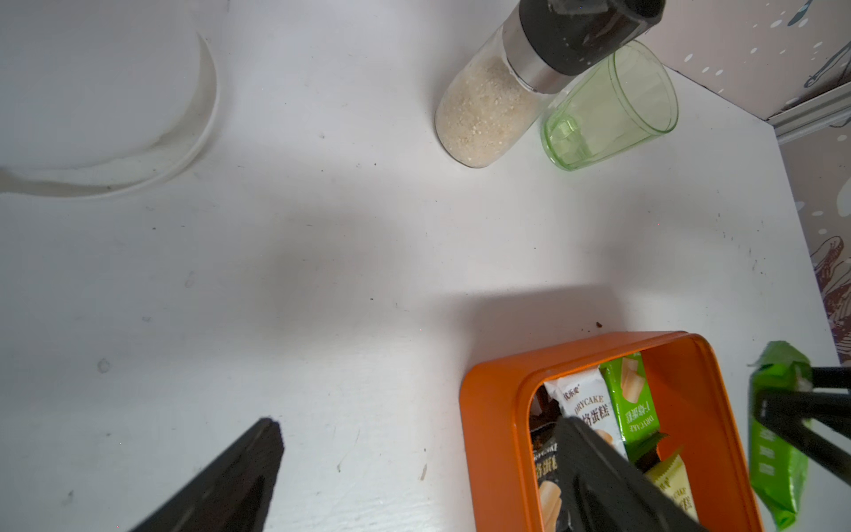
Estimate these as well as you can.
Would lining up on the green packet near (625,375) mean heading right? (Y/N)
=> Y
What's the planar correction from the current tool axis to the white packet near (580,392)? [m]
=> 0.103 to the right / 0.069 down
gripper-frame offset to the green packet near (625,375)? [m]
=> 0.159 to the right / 0.092 down / 0.107 forward
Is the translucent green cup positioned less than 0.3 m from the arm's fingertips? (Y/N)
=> Y
